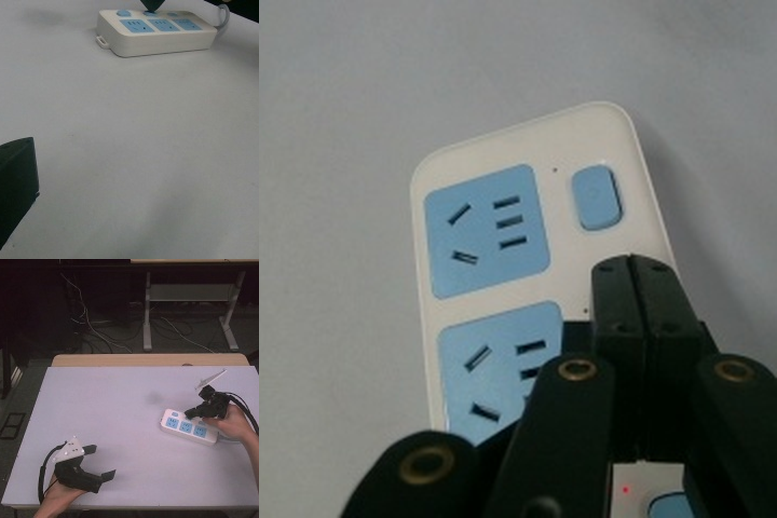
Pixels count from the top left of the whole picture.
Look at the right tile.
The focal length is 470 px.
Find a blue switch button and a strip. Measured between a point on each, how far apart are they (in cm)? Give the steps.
Blue switch button: pixel (594, 195), depth ≈ 12.6 cm
Strip: pixel (480, 259), depth ≈ 12.8 cm
Offset in the image plane ≈ 3.6 cm
Depth offset = 12.8 - 12.6 = 0.2 cm
Distance = √(offset in the image plane² + depth offset²) = √(3.6² + 0.2²) = 3.6 cm
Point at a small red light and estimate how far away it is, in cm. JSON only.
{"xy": [624, 493], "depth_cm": 8.9}
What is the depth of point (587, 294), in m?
0.119
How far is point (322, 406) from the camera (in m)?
0.156
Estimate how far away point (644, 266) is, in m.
0.095
